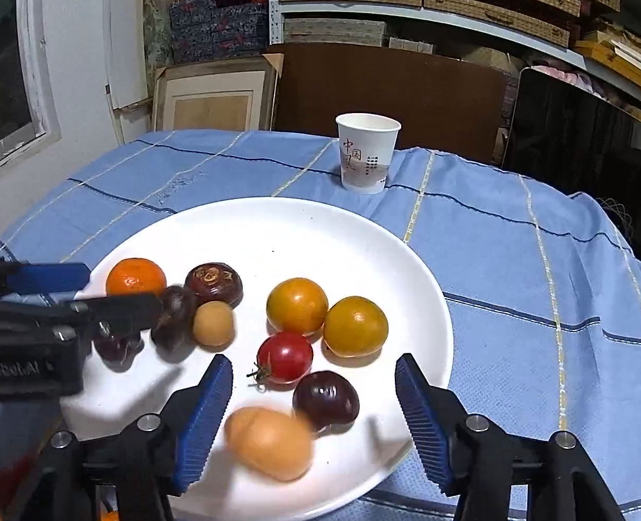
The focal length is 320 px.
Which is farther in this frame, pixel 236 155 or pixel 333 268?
pixel 236 155

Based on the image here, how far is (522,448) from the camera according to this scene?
0.207ft

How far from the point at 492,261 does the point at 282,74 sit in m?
1.145

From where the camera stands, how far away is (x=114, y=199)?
0.368 meters

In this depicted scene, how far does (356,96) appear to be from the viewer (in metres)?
1.072

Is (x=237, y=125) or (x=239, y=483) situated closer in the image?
(x=239, y=483)

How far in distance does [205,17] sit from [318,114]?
0.782 metres

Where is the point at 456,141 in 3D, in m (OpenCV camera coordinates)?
(0.488, -0.434, 1.034)

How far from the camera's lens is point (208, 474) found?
0.130 m

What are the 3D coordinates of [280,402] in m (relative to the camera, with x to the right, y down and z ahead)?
(-0.022, 0.081, 0.171)

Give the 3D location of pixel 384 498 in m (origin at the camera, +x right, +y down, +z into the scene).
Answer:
(0.034, 0.123, 0.132)

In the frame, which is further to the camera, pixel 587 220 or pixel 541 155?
pixel 541 155

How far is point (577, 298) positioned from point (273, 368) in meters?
0.286

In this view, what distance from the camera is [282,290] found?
0.636 ft

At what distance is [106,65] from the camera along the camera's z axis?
3.247 feet

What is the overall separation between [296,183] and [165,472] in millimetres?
364

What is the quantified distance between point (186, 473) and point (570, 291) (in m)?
0.339

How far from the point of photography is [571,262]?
281 millimetres

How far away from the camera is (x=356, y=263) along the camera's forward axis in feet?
0.833

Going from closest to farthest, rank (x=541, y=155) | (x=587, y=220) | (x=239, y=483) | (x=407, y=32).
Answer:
(x=239, y=483) → (x=587, y=220) → (x=541, y=155) → (x=407, y=32)

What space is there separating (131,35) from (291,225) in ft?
4.954

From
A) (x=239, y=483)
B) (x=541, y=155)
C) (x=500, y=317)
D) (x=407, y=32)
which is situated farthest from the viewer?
(x=407, y=32)

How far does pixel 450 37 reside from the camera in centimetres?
91.0
